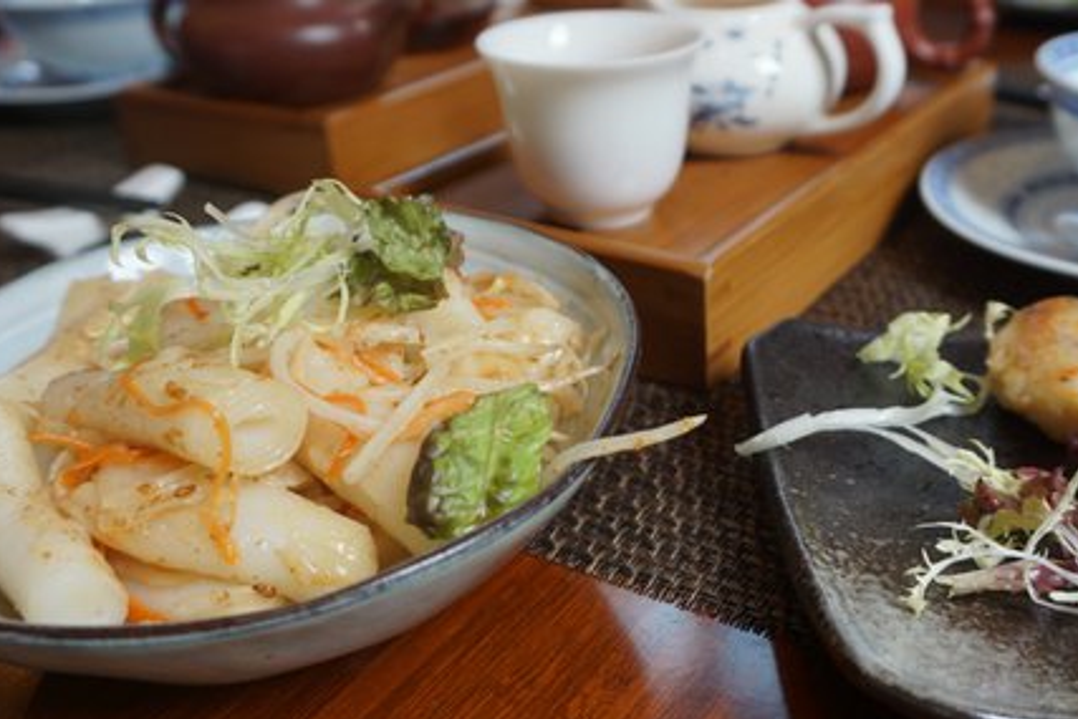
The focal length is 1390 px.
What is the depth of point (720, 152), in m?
0.413
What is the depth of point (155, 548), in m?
0.250
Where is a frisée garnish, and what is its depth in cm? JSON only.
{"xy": [1051, 505], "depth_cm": 27.8}
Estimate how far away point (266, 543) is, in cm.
24.9
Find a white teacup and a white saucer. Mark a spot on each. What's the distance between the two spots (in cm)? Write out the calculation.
White teacup: at (594, 109), depth ≈ 34.6 cm
White saucer: at (1048, 182), depth ≈ 45.1 cm
Gap in the image plane ≈ 13.8 cm
Depth gap = 45.1 - 34.6 = 10.5 cm
Straight-line distance = sqrt(gap in the image plane^2 + depth gap^2) = sqrt(13.8^2 + 10.5^2) = 17.3 cm
